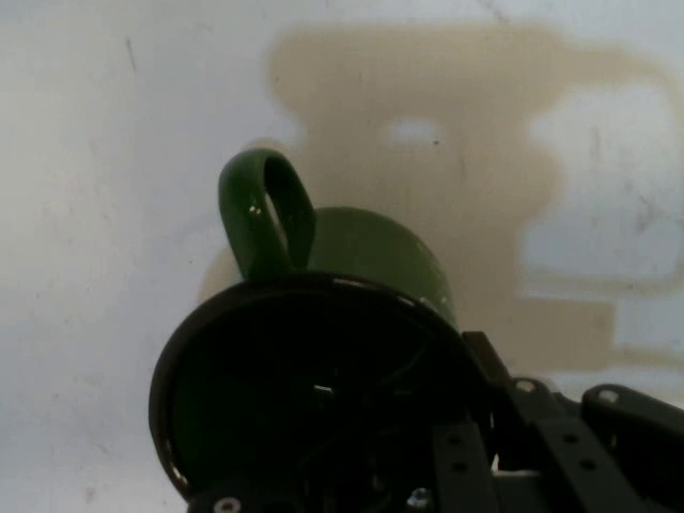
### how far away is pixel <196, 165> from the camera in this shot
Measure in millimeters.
~227 mm

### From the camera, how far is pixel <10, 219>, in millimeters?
~242 mm

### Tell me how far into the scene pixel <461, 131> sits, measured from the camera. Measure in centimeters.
~21.4 cm

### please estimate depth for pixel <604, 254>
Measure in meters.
~0.225 m

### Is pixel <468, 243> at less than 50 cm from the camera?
yes

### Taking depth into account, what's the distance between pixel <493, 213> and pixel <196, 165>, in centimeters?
~10.5 cm

